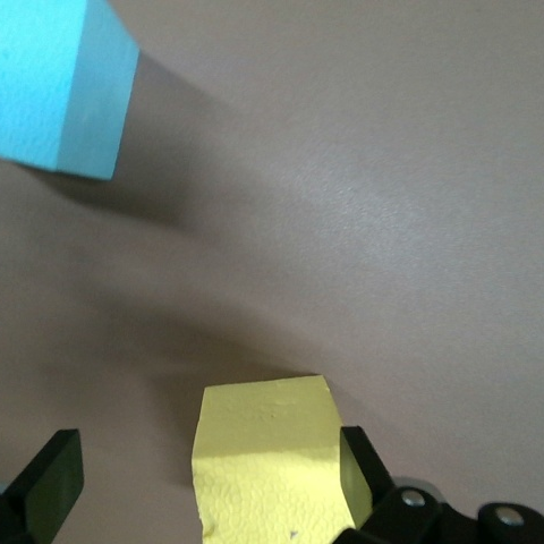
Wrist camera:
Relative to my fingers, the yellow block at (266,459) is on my right.
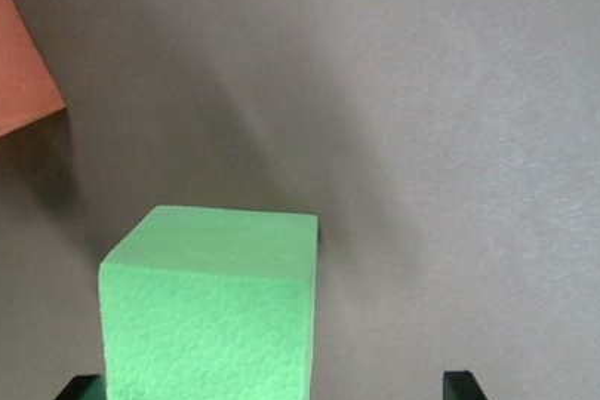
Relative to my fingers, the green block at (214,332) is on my left.
